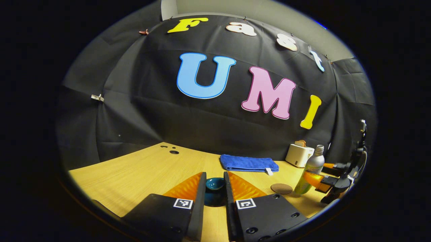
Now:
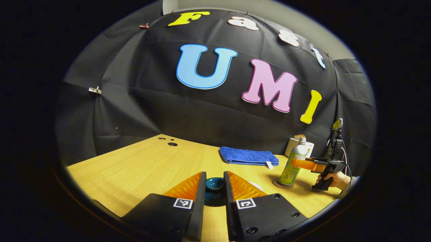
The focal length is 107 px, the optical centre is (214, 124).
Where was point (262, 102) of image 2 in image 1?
[261, 110]
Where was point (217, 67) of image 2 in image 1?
[216, 76]
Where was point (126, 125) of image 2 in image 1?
[129, 133]
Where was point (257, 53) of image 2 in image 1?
[255, 60]
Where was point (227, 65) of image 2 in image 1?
[226, 73]
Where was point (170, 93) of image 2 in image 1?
[172, 103]
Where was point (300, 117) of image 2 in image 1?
[300, 123]
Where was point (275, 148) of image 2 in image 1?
[275, 154]
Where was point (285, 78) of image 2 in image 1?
[284, 84]
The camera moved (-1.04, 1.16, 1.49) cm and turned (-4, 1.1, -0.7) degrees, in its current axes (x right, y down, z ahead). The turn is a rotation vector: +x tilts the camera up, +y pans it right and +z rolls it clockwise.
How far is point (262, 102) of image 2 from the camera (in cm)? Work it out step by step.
Match in image 1: (261, 110)
Lens distortion: too large to triangulate
Estimated depth ≈ 56.1 cm
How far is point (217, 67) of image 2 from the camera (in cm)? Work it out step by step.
Match in image 1: (216, 76)
Lens distortion: too large to triangulate
Estimated depth ≈ 51.1 cm
